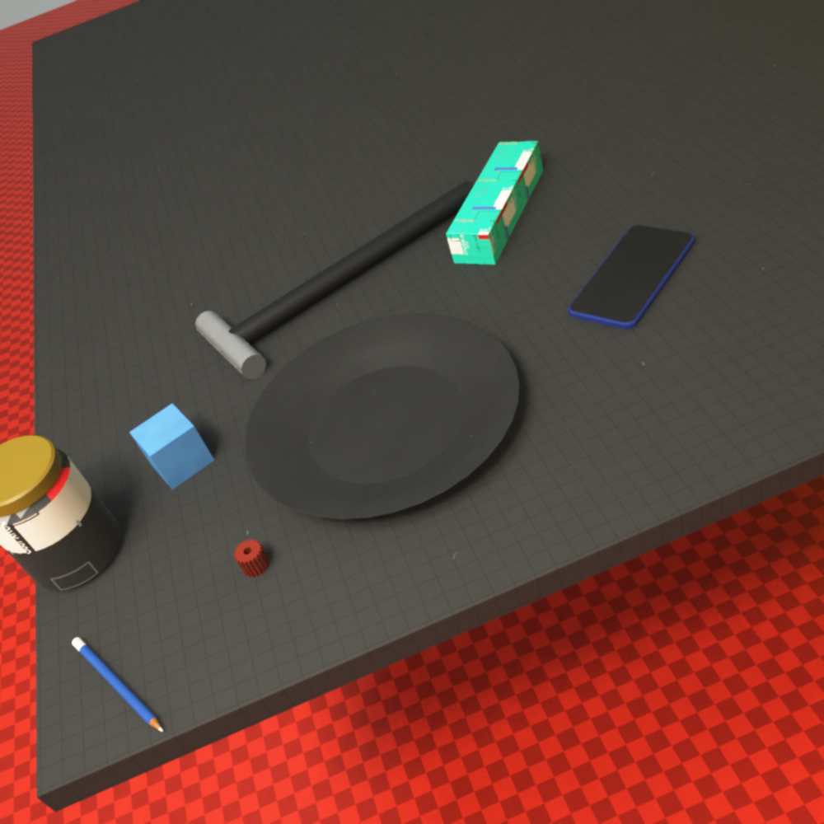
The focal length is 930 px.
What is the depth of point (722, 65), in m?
1.12
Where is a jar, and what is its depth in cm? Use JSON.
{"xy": [52, 516], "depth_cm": 72.7}
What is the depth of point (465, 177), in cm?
108.5
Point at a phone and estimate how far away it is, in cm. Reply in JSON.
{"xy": [631, 276], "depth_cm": 86.9}
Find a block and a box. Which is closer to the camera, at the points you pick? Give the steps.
Block: pixel (172, 446), depth ≈ 81.5 cm
Box: pixel (495, 203), depth ≈ 95.8 cm
Compare the depths: 81.5 < 95.8
Closer to the camera: block
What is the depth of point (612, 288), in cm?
86.4
